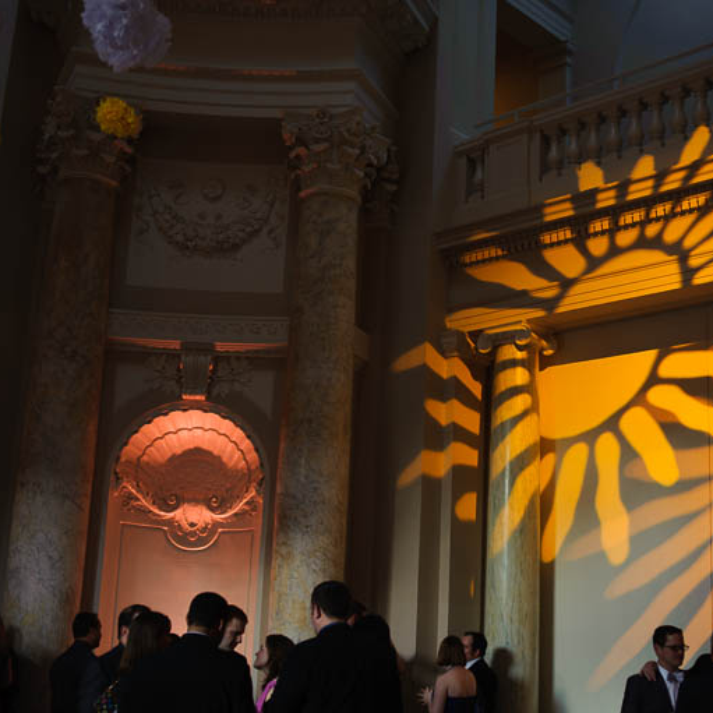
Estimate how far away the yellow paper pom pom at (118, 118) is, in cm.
718.0
